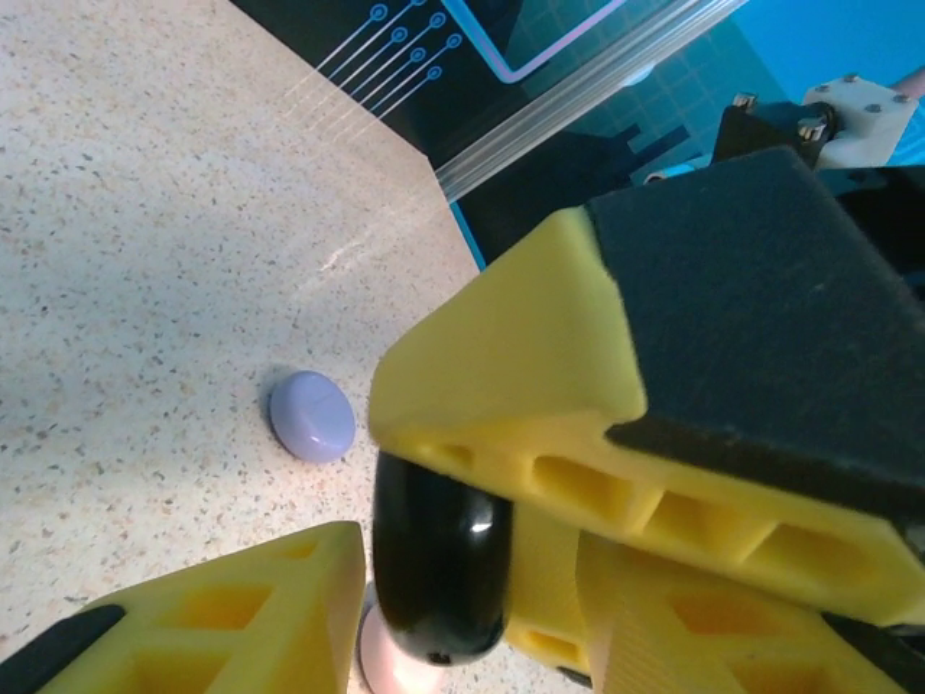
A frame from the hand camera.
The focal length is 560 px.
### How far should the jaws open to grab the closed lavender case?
Around 1.7 inches.

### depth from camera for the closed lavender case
Around 10.8 inches.

